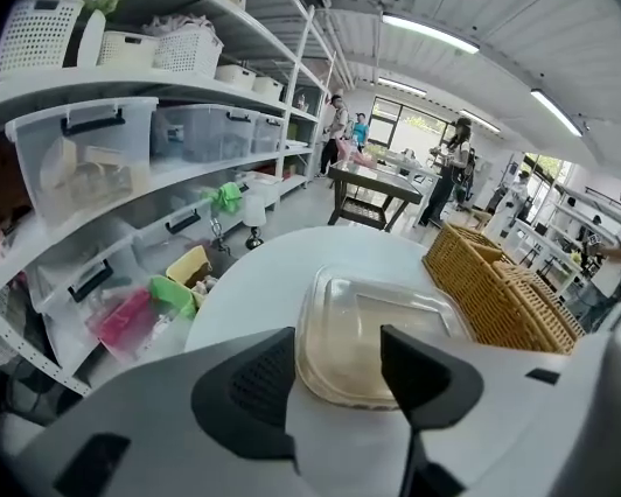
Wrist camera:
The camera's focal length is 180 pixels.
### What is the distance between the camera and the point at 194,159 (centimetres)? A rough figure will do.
79

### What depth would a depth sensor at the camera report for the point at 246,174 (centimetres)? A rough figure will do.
151

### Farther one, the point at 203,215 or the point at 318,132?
point at 318,132

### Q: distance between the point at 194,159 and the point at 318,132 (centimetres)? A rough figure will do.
207

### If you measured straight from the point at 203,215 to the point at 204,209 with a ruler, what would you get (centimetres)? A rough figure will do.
4

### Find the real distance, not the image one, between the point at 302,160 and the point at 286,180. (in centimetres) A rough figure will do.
49

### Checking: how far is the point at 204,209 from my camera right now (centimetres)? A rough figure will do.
82

